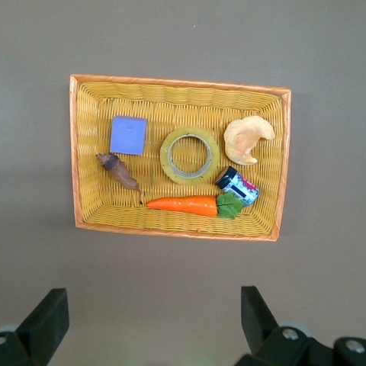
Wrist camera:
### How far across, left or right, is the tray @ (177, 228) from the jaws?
1.9 centimetres to the right.

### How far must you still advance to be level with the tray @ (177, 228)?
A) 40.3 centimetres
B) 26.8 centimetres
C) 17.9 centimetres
A) 40.3 centimetres

